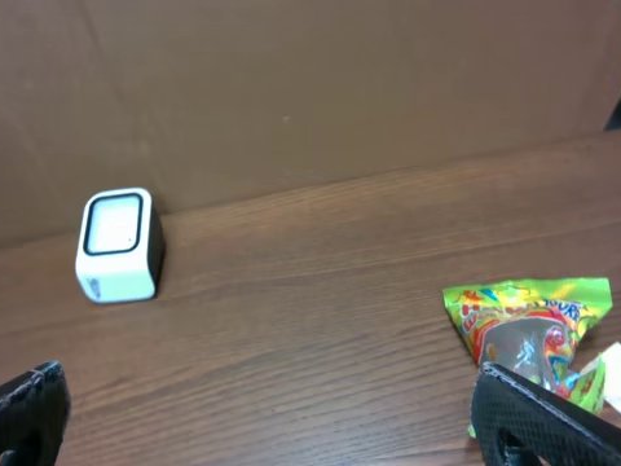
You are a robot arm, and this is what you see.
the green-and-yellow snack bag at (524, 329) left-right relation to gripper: right
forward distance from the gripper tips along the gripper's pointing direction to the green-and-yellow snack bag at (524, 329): 0.217 m
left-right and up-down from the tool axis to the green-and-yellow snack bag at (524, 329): 0.216 m to the right; 0.152 m down
